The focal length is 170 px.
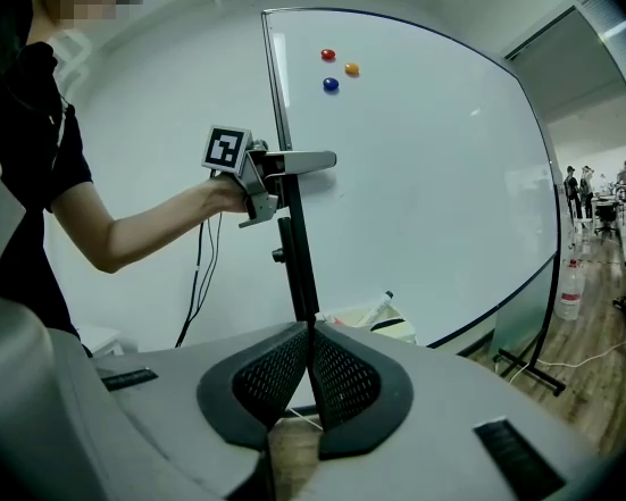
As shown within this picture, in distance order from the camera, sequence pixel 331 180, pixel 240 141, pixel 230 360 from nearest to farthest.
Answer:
pixel 230 360 → pixel 240 141 → pixel 331 180

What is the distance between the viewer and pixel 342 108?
25.3 cm

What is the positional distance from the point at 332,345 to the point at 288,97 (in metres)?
0.366

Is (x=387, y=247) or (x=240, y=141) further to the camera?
(x=387, y=247)

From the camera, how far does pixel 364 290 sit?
29.9 cm

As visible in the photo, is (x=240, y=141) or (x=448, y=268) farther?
(x=448, y=268)

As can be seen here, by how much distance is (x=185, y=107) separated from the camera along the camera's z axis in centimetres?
54.8

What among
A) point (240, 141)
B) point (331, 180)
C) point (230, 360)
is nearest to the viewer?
point (230, 360)

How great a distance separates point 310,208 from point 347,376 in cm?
23.7

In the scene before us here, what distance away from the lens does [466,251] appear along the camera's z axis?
0.311 m

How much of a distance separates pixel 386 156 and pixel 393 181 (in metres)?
0.048

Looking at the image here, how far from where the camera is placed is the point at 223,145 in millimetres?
186

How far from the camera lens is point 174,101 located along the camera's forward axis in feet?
1.765

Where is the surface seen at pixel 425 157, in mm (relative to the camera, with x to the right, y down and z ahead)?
(227, -181, 279)

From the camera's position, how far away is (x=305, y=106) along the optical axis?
24.6cm

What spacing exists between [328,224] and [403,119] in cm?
26.7

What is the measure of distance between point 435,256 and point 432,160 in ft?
0.635

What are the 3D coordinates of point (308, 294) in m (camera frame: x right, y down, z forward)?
(-0.008, 0.076, 0.290)

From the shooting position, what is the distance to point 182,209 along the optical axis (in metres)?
0.225

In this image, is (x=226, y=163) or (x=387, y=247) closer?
(x=226, y=163)

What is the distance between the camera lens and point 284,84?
23.5 centimetres

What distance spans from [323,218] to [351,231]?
0.173 ft

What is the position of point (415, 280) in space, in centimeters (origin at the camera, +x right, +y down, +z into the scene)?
(19.8, 6.0, 30.7)
